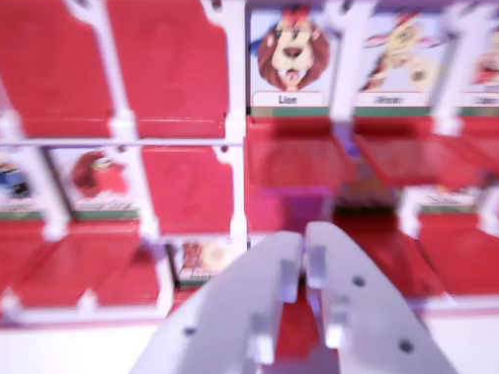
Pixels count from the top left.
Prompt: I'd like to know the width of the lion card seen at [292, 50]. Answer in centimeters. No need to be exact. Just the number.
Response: 2

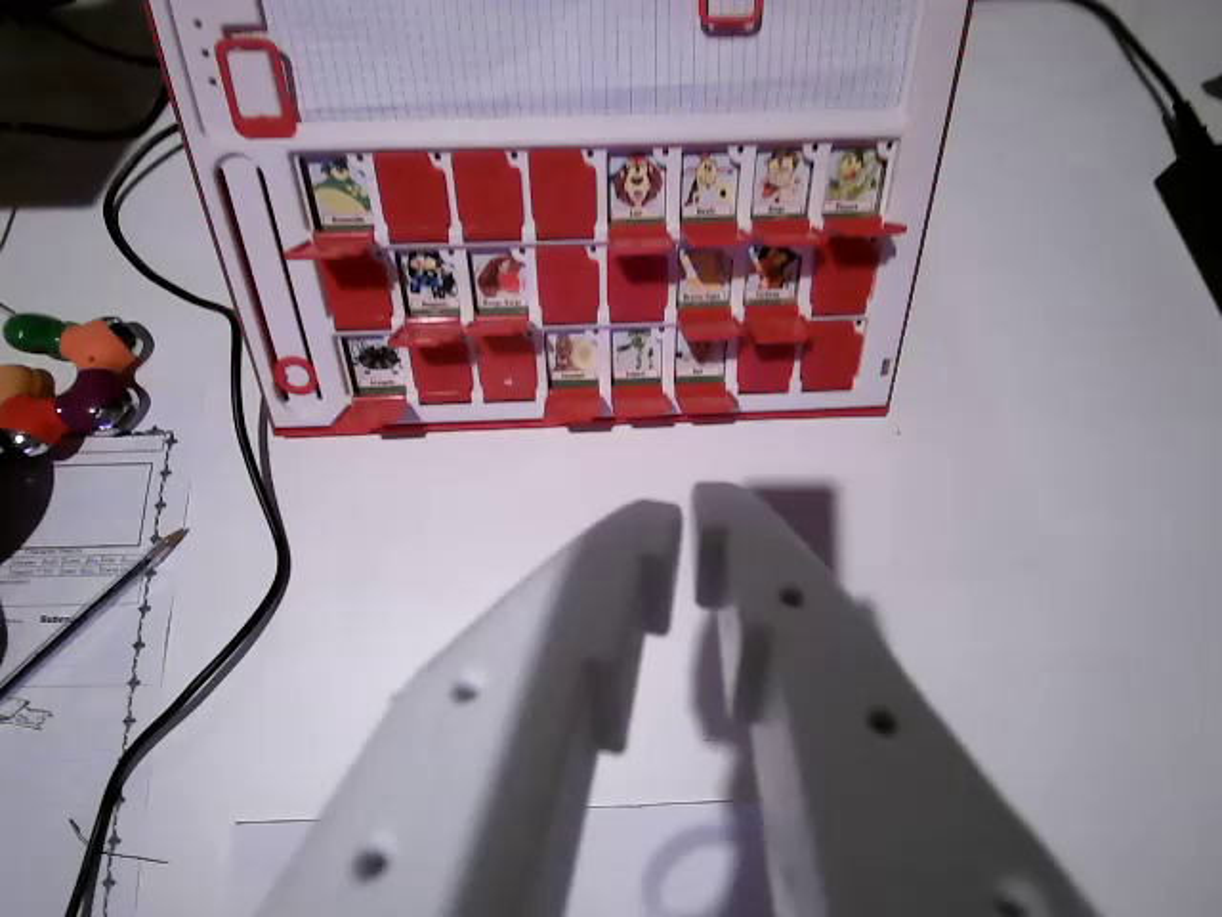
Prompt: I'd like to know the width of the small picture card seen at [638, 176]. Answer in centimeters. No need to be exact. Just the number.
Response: 2

